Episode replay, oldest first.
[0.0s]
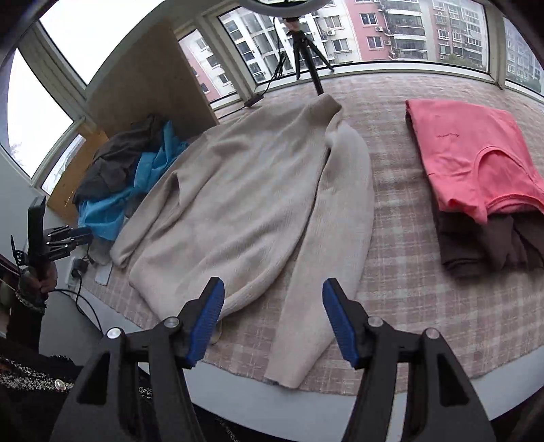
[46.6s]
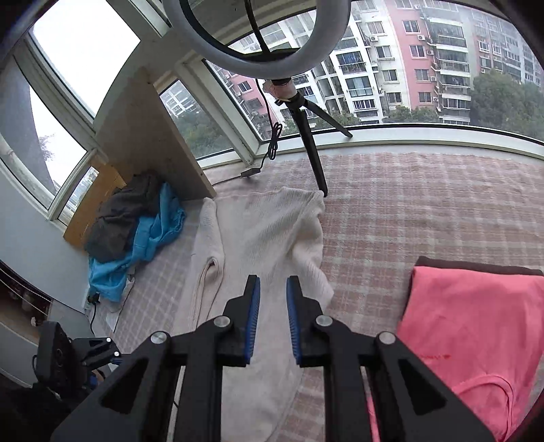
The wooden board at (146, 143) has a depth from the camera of 0.497 m.
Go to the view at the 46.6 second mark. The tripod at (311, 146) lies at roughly 0.334 m from the camera.
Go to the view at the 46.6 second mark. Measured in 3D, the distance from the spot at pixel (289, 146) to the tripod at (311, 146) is 0.183 m.
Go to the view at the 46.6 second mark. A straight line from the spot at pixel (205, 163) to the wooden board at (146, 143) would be 0.225 m long.
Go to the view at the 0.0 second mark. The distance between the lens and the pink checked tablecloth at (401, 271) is 0.210 m.
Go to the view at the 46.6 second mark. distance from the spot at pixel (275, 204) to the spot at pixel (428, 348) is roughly 0.359 m
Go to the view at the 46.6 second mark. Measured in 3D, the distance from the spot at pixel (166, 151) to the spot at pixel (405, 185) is 0.571 m.
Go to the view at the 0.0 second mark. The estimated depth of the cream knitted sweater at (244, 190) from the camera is 0.370 m.
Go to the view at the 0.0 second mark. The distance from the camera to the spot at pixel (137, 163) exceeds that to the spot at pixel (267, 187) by 0.143 m.
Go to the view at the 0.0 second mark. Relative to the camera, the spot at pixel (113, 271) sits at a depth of 0.473 m.
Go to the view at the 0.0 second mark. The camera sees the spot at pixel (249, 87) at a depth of 0.556 m.
